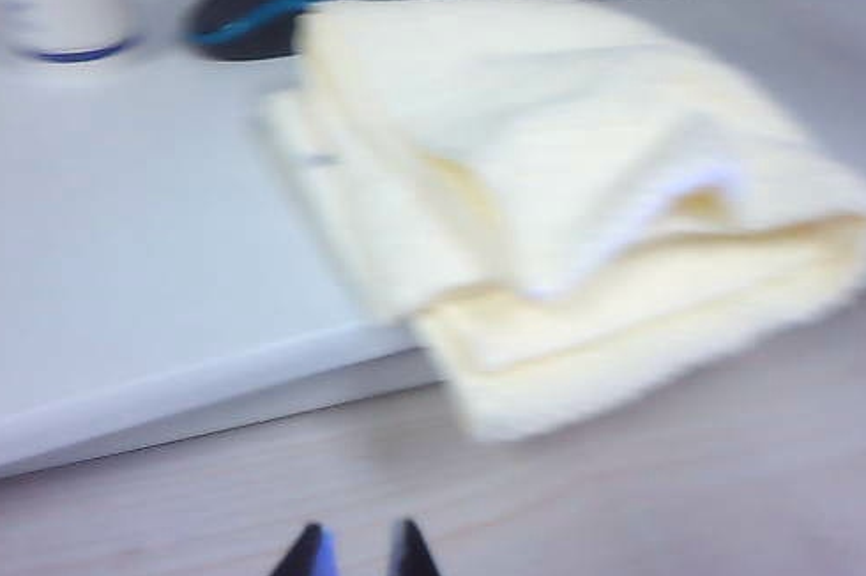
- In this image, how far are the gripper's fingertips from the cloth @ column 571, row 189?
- 17 centimetres
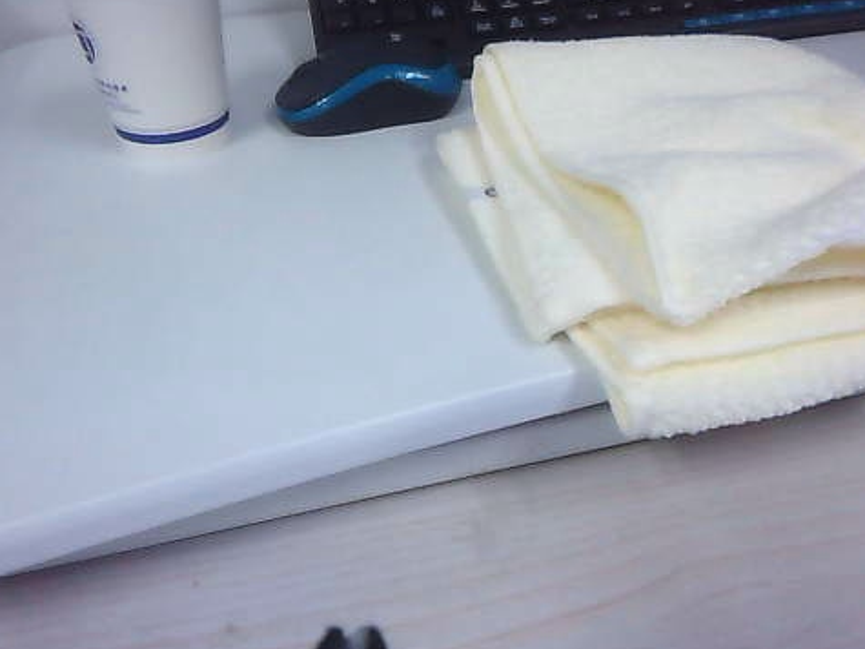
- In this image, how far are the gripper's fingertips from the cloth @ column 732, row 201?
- 21 centimetres
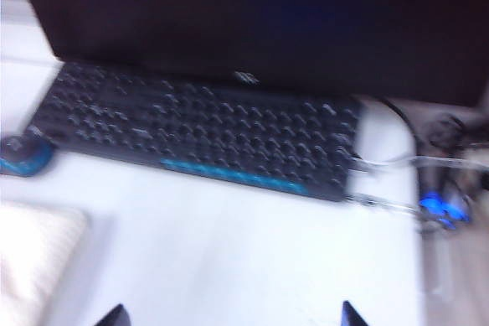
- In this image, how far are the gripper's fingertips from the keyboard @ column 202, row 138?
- 40 centimetres
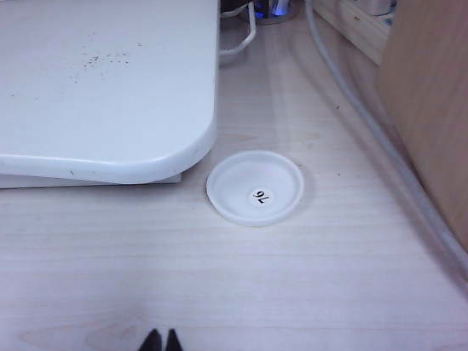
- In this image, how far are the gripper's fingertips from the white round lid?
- 19 centimetres
